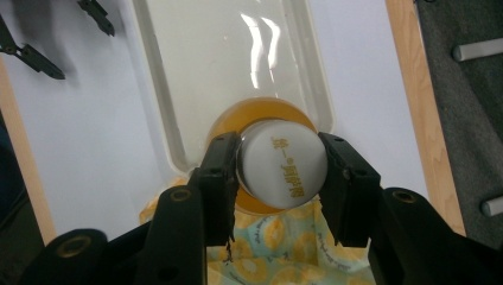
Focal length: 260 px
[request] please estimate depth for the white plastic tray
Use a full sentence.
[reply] The distance between the camera and the white plastic tray comes out to 329 mm.
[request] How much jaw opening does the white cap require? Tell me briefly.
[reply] In reality, the white cap is 32 mm wide.
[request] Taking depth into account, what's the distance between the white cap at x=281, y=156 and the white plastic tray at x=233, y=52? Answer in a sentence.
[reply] The distance from the white cap at x=281, y=156 to the white plastic tray at x=233, y=52 is 269 mm.
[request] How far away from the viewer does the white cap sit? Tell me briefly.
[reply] The white cap sits 90 mm from the camera.
